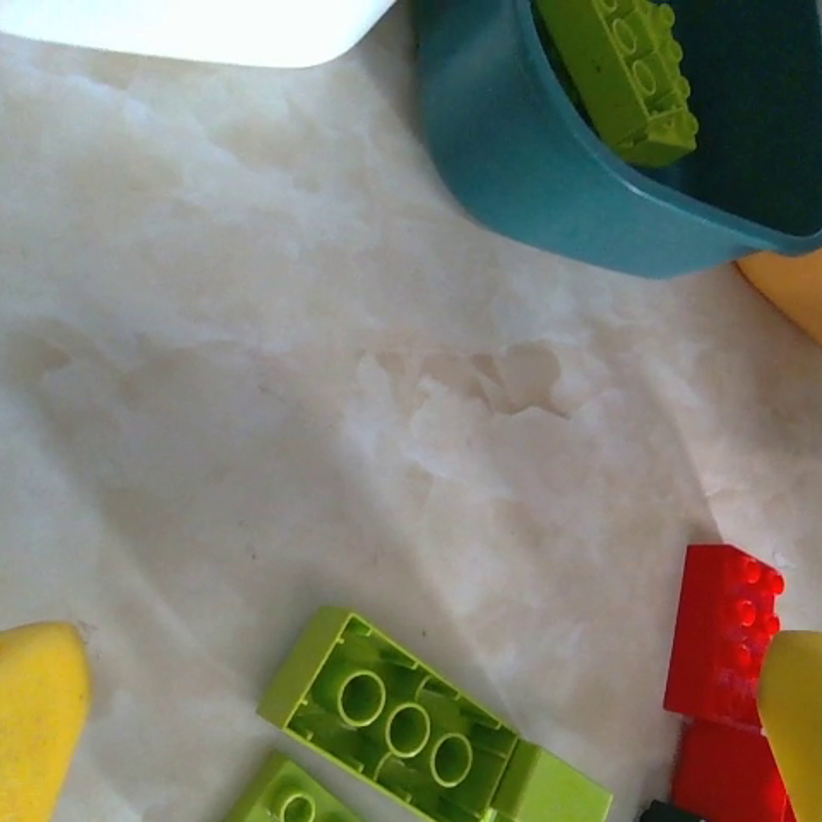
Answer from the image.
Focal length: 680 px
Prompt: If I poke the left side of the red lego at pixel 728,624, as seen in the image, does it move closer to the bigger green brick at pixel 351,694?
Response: no

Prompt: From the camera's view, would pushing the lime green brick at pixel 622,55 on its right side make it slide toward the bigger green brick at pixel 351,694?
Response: yes

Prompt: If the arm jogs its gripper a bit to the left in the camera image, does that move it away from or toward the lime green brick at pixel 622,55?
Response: away from

